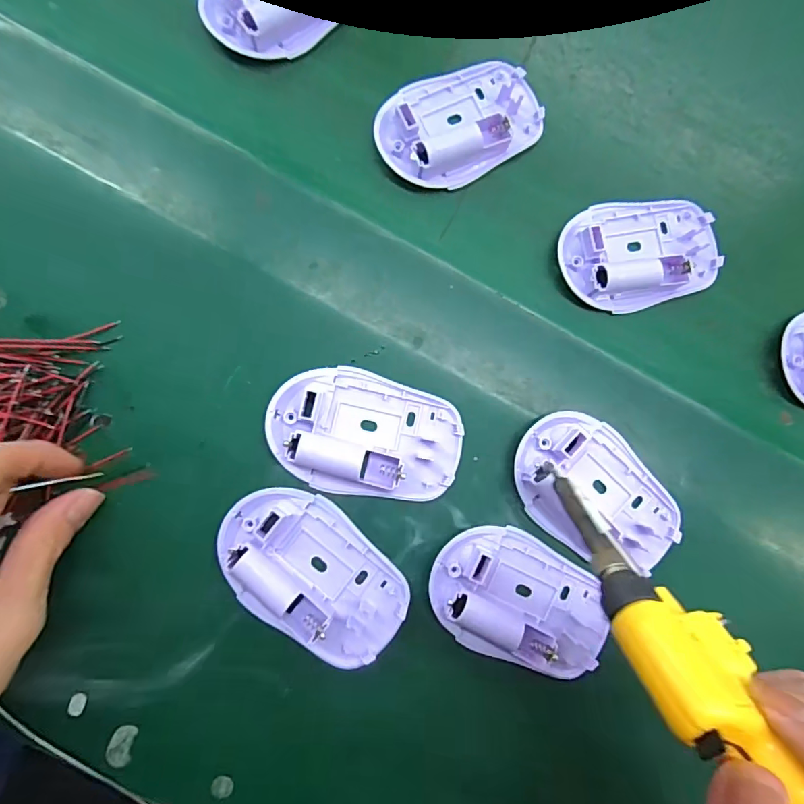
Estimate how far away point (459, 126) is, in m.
0.262
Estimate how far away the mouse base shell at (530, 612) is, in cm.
24.7
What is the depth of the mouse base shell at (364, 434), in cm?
24.6
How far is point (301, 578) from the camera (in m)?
0.230
